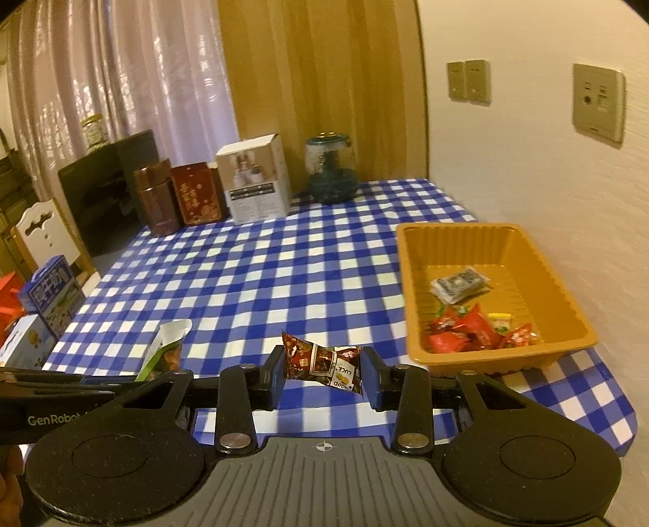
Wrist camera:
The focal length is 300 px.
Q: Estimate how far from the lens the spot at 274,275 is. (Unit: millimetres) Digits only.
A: 515
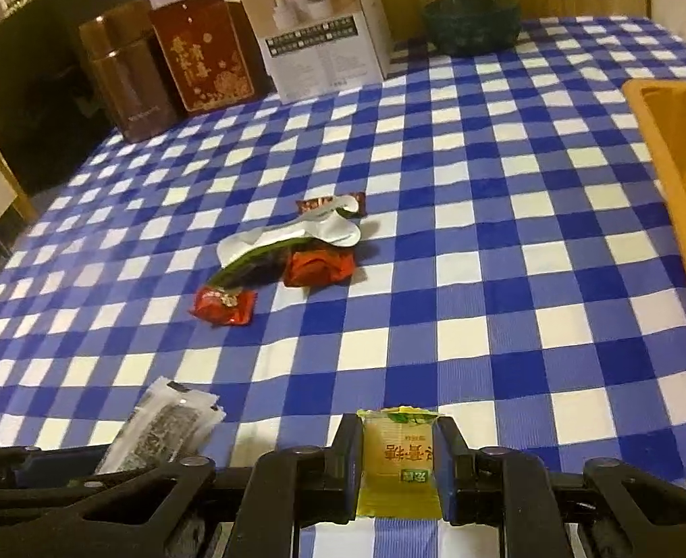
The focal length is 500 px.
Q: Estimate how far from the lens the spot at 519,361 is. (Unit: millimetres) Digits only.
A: 242
